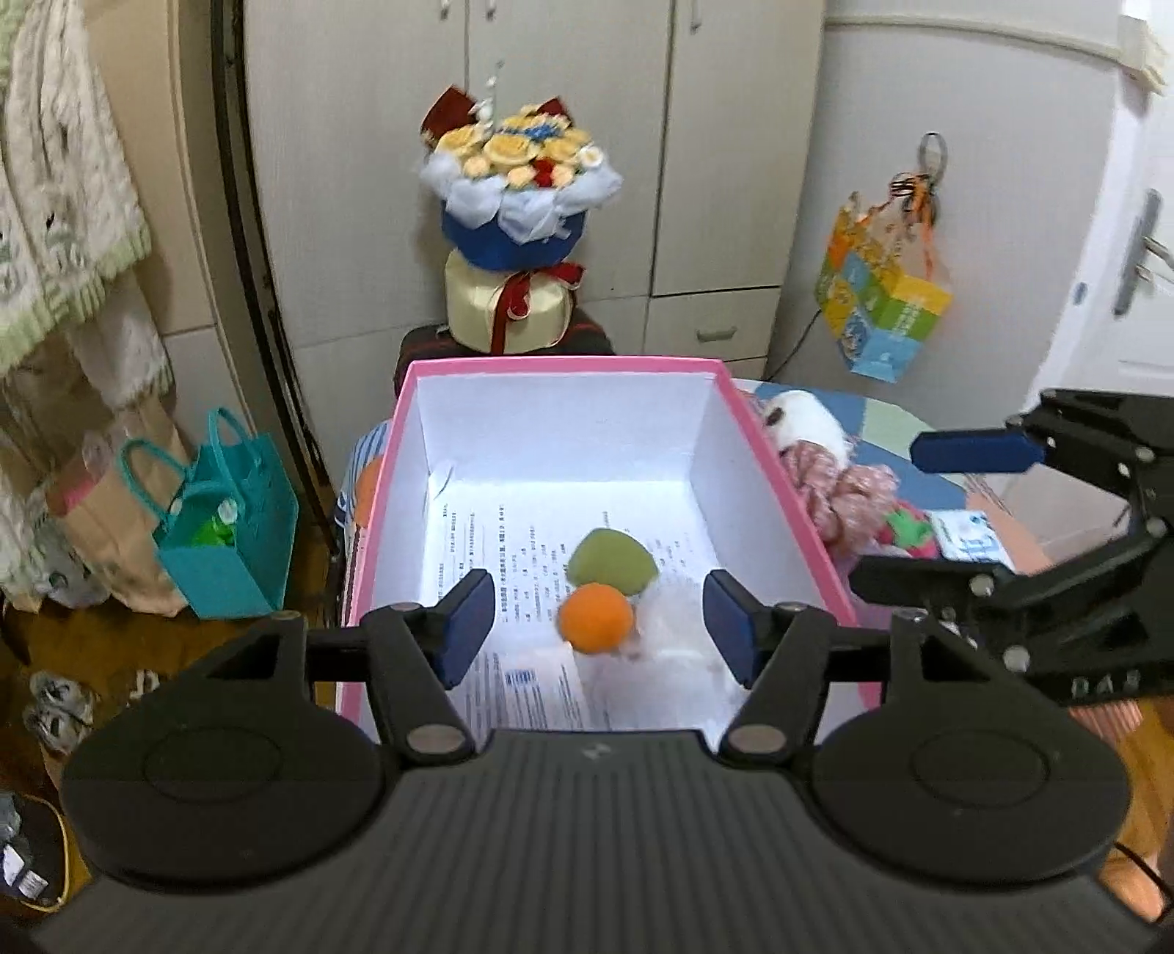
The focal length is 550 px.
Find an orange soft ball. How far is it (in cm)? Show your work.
Position in the image: (595, 621)
Opposite edges: (569, 594), (625, 646)
Apparent size = √((625 − 569)² + (646 − 594)²) = 76 px
Real size ≈ 4.1 cm
Distance from the camera = focal length × real size ÷ apparent size = 550 × 4.1 ÷ 76 = 29.7 cm
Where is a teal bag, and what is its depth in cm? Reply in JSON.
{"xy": [228, 529], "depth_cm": 76.9}
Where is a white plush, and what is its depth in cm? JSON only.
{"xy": [804, 423], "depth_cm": 38.6}
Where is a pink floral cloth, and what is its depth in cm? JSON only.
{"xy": [844, 489], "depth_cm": 33.2}
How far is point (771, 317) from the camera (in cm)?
120.3
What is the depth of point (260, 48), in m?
0.529
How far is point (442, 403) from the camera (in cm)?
34.7
